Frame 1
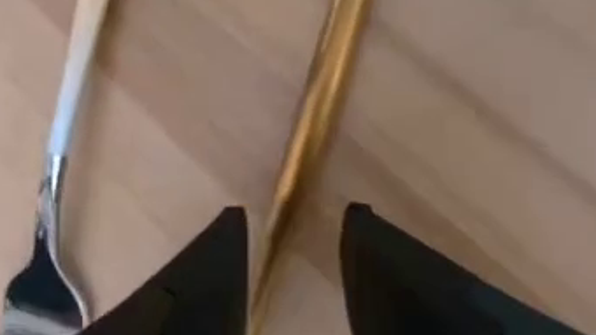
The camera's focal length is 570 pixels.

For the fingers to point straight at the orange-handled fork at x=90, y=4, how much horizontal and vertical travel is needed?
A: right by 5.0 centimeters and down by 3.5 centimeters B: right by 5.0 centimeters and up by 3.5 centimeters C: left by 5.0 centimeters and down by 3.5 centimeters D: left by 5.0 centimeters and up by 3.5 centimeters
D
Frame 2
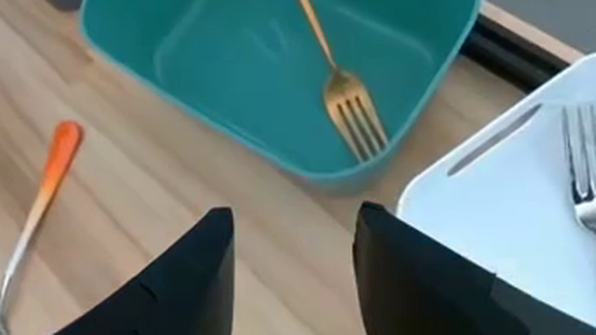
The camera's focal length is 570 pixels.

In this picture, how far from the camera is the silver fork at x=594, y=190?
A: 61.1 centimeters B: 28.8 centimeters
B
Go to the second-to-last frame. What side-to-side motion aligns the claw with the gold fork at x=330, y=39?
Right by 0.8 centimeters
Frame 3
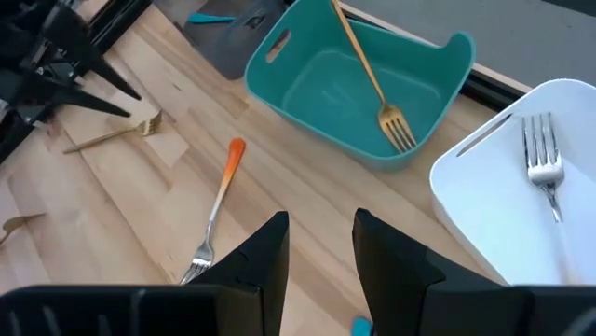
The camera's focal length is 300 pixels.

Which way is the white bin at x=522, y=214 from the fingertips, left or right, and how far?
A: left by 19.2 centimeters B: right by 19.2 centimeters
B
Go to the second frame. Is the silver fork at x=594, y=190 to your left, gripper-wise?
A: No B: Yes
A
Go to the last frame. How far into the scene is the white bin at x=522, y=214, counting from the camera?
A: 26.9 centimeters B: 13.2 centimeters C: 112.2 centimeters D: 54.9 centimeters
A
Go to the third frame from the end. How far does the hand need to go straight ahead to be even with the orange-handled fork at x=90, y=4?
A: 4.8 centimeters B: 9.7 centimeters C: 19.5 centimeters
A
